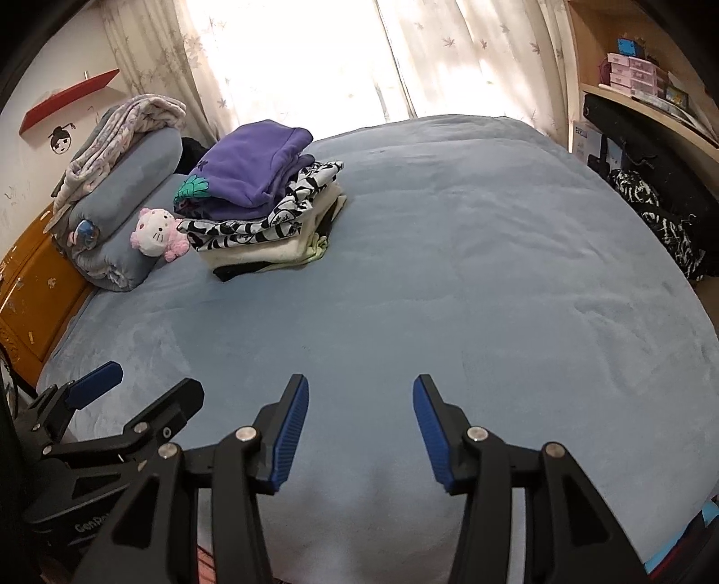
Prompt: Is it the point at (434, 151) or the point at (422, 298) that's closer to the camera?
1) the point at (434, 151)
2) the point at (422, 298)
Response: 2)

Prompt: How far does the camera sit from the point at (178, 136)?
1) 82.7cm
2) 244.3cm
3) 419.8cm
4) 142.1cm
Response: 1)

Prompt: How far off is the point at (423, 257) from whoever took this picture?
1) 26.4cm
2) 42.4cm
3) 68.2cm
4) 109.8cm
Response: 2)

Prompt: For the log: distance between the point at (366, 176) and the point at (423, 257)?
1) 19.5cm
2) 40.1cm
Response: 2)

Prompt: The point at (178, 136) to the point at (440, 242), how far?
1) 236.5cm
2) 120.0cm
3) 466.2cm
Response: 2)

